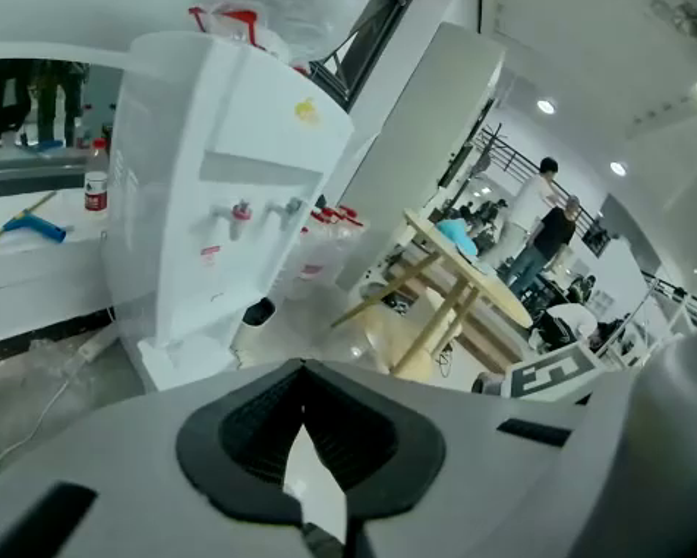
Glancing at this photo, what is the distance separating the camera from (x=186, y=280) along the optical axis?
0.286 meters

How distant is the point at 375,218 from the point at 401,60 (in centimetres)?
101.4

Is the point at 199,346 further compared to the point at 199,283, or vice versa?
the point at 199,346

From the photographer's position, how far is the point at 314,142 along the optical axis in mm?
270

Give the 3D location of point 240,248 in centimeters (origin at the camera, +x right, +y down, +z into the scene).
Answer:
(-18.9, -5.2, 35.6)

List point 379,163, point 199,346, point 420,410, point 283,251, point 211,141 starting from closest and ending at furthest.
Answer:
1. point 420,410
2. point 211,141
3. point 283,251
4. point 199,346
5. point 379,163

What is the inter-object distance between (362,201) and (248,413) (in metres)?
1.404

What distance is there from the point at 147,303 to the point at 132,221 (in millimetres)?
124

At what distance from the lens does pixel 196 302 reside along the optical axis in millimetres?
350

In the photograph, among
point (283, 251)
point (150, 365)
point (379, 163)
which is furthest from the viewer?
point (379, 163)

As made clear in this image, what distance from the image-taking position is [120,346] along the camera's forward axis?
1.600ft

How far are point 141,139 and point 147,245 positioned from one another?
12.6 centimetres

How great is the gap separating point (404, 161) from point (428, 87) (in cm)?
47.2

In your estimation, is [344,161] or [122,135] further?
[344,161]

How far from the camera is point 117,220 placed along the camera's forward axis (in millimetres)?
233

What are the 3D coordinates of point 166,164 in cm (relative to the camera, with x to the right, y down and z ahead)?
(-15.8, -9.9, 13.6)

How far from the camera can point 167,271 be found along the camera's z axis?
20.7cm

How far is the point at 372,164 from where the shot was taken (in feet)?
4.141

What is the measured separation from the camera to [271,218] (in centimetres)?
37.4

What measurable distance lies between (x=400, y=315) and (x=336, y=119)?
1015 millimetres

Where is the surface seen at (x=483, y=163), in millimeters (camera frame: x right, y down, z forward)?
(1617, -1258, 2236)

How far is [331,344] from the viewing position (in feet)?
3.716
